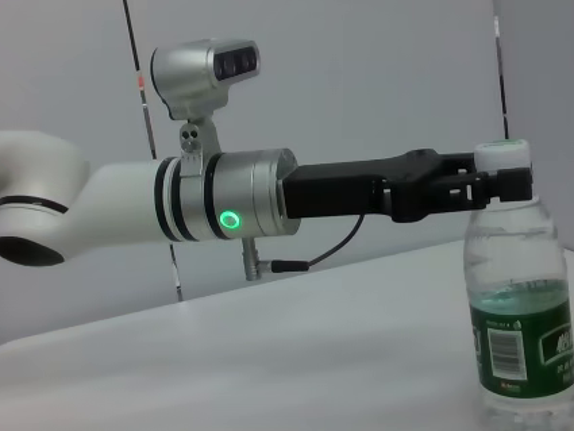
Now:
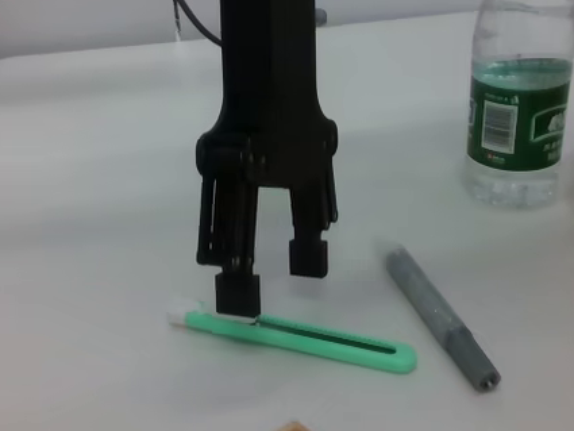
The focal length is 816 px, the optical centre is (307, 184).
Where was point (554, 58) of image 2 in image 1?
[547, 279]
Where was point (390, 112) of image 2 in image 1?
[398, 346]
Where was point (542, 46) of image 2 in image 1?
[532, 268]
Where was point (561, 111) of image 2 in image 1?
[566, 330]
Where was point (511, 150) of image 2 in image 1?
[524, 376]
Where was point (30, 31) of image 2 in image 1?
[34, 309]
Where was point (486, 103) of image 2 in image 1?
[489, 330]
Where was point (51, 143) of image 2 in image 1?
[57, 425]
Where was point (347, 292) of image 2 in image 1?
out of view
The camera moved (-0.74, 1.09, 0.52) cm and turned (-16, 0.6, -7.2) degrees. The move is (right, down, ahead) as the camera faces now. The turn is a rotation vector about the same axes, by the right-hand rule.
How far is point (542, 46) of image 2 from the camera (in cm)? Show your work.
Match in image 1: (532, 268)
Lens distortion: small
Corrected for the turn = (532, 268) rotated by (16, -0.6, 7.2) degrees = (526, 66)
Parallax in y = 66 - 46 = 20 px
Pixels from centre = 66 - 184 = -118 px
Depth = (focal length * move down - pixels from centre * move ahead) / parallax = (816 * 1.09 - (-118) * 0.52) / 20 = (889.44 - (-61.36)) / 20 = 950.8 / 20 = 47.5 cm
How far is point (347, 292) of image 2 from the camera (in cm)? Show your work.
Match in image 1: out of view, so can't triangulate
Estimated depth ≈ 44.9 cm
